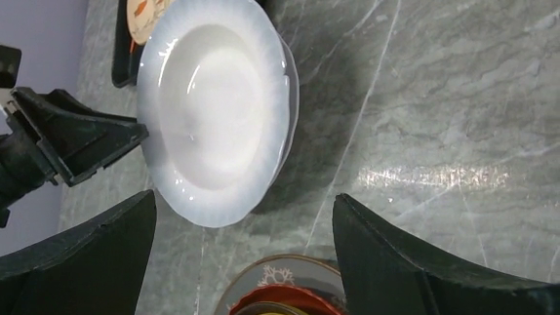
Which way do we move the white plate seen at <212, 78> to line it up with the gripper, right or left in the photo? Return JSON.
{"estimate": "right"}
Is the end effector offset to the left relative to the grey snowflake plate seen at <304, 272>? Return JSON.
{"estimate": true}
From the white plate seen at <212, 78>, which vertical direction in the image leads to the grey snowflake plate seen at <304, 272>? Say up or down. Return JSON.
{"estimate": "down"}
Quick check: if the gripper pushes 4 in straight ahead, do the fingertips go beyond the white plate seen at <212, 78>? Return JSON.
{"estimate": false}
